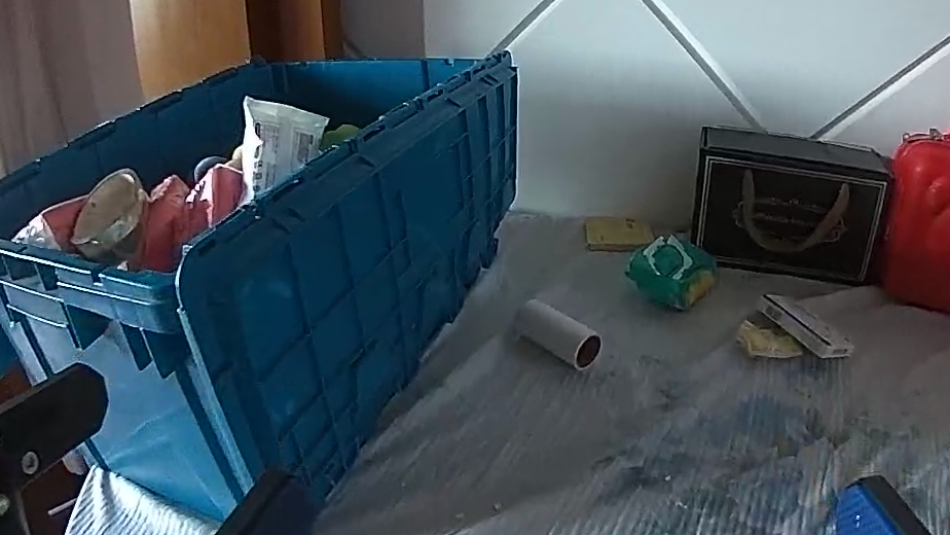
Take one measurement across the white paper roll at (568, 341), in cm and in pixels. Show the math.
Real size ≈ 11.3 cm
Edge pixels: (516, 312), (597, 358)
Size in pixels = √((597 - 516)² + (358 - 312)²) = 93 px
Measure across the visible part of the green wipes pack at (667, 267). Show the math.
Real size ≈ 10.0 cm
Edge pixels: (646, 246), (699, 299)
Size in pixels = √((699 - 646)² + (299 - 246)²) = 75 px
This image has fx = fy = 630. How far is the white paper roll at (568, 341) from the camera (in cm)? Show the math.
Distance from the camera = focal length × real size / size in pixels = 630 × 11.3 / 93 = 76.5 cm
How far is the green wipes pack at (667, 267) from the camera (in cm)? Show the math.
Distance from the camera = focal length × real size / size in pixels = 630 × 10.0 / 75 = 84.0 cm
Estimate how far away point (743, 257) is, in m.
0.896
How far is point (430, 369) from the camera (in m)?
0.698
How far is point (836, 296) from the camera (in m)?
0.835
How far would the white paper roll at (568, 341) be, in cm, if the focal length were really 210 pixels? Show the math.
Distance from the camera = focal length × real size / size in pixels = 210 × 11.3 / 93 = 25.5 cm
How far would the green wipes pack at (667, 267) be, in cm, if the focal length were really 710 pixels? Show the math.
Distance from the camera = focal length × real size / size in pixels = 710 × 10.0 / 75 = 94.7 cm
